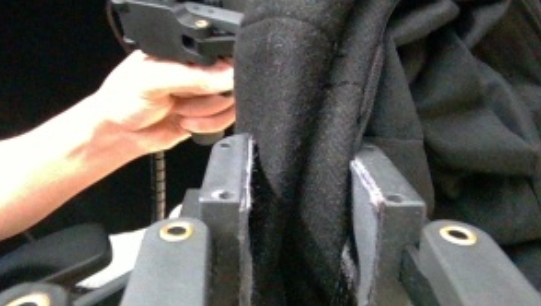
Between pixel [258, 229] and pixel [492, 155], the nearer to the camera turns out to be pixel [258, 229].
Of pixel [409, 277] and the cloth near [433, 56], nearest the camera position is pixel [409, 277].
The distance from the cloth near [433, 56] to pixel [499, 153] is 5 cm.
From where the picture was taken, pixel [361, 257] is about 8 cm away.
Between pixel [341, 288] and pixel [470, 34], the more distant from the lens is pixel [470, 34].
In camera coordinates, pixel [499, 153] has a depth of 17 cm.
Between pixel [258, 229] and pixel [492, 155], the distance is 12 cm.
